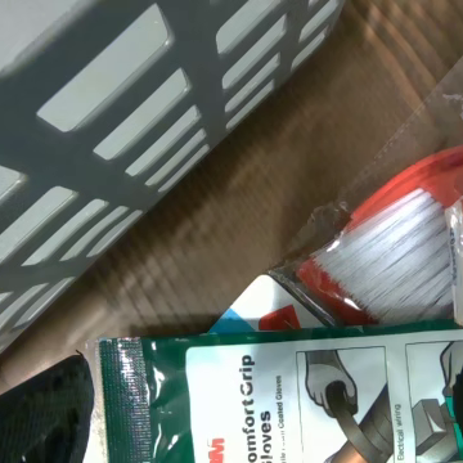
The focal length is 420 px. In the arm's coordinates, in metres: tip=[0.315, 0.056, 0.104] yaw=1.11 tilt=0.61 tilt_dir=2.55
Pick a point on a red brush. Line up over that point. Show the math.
Red brush: pixel (378, 272)
Where the gripper would land: (253, 336)
Offset right in the image ≈ 0.060 m
Offset up in the image ≈ 0.031 m
Image right, in the arm's axes = (cos(yaw), sin(yaw)) = (cos(1.11), sin(1.11)) = (0.445, 0.896)
Image up, in the arm's axes = (-sin(yaw), cos(yaw)) = (-0.896, 0.445)
Move = offset right · image right + offset up · image up = 0.060 · (0.445, 0.896) + 0.031 · (-0.896, 0.445) = (-0.001, 0.068) m
Target = tip + move = (0.315, 0.056) + (-0.001, 0.068) = (0.314, 0.124) m
Length of the move = √((-0.001)² + 0.068²) = 0.068 m
Lined up to begin with (within 0.02 m)? 0.068 ≥ 0.02, so no
